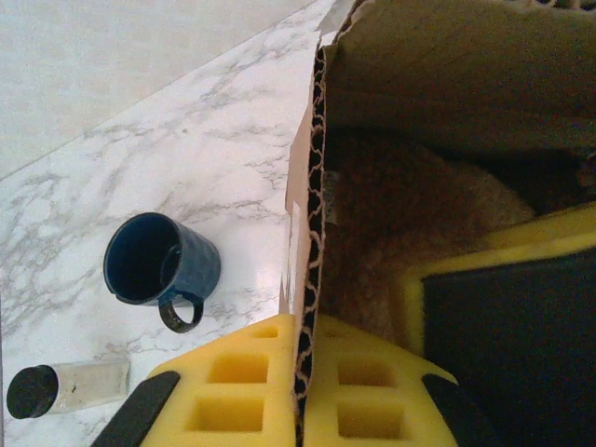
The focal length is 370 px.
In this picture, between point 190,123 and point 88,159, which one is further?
point 88,159

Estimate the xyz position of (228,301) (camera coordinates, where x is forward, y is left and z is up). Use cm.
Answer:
(39.8, 7.5, -8.7)

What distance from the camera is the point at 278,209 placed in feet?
1.353

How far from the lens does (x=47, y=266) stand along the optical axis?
0.491 metres

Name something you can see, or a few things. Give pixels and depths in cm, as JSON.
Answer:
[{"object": "brown box", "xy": [447, 84], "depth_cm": 10.4}]

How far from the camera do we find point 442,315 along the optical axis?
0.071 meters

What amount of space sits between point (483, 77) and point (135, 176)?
0.477 meters

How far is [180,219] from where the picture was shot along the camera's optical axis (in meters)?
0.449

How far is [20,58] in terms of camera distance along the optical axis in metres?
0.419

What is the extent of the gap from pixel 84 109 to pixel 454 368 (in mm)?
583

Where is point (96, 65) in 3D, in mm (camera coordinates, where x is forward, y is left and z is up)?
(459, 255, 199)

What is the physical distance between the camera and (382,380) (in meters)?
0.068

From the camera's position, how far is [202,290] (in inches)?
14.97

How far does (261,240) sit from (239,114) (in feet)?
0.572

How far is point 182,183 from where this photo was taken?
1.523ft

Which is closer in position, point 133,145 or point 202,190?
point 202,190

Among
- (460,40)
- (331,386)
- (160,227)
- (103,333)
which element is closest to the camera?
(331,386)

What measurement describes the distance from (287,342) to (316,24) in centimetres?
49.1
